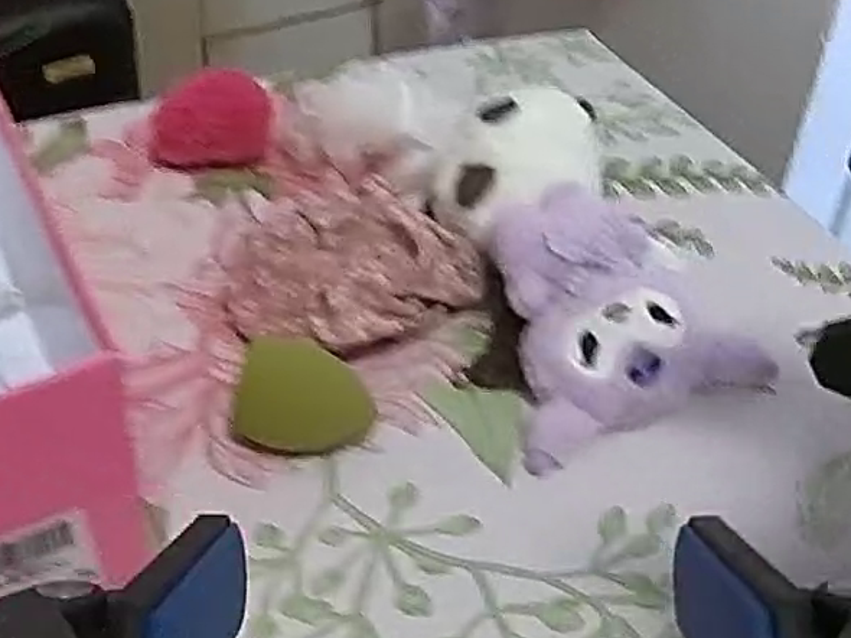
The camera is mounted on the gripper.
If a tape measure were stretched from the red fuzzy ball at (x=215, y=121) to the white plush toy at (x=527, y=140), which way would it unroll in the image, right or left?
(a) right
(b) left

(a) right

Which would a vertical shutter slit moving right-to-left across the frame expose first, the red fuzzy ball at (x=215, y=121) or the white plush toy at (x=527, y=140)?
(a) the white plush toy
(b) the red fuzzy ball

(a) the white plush toy

